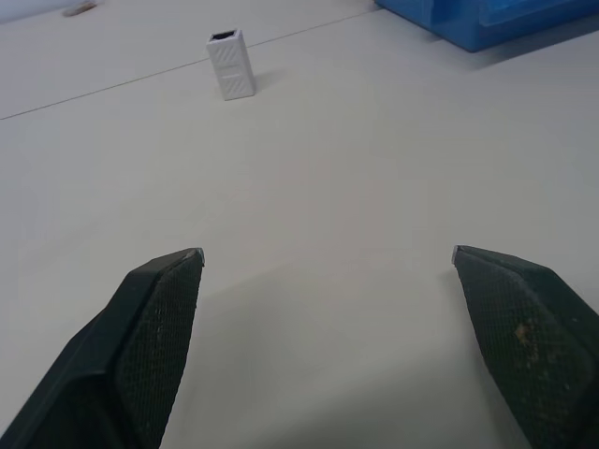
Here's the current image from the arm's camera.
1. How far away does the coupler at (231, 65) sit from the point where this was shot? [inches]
About 8.4 in from the camera.
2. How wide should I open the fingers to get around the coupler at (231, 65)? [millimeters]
It's about 22 mm across.
